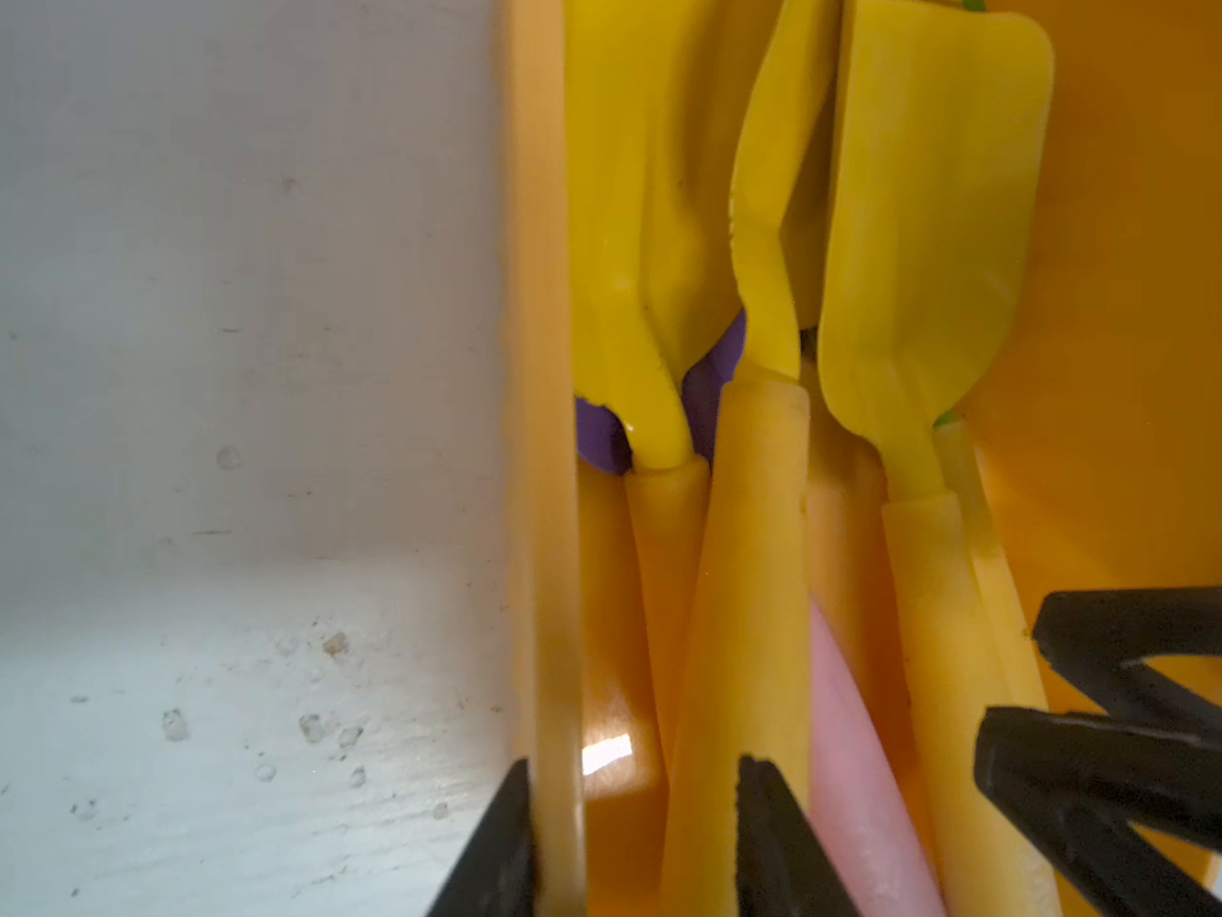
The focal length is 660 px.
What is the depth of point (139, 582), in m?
0.113
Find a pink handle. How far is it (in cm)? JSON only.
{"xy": [858, 810], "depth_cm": 14.7}
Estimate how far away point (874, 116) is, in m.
0.137
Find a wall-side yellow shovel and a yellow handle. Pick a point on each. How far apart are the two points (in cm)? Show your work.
Wall-side yellow shovel: at (942, 113), depth ≈ 14.4 cm
Yellow handle: at (746, 655), depth ≈ 12.2 cm
Difference in the image plane ≈ 11.3 cm
Depth difference = 14.4 − 12.2 = 2.2 cm
Straight-line distance = √(difference in the image plane² + depth difference²) = √(11.3² + 2.2²) = 11.5 cm
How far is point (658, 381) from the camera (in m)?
0.136
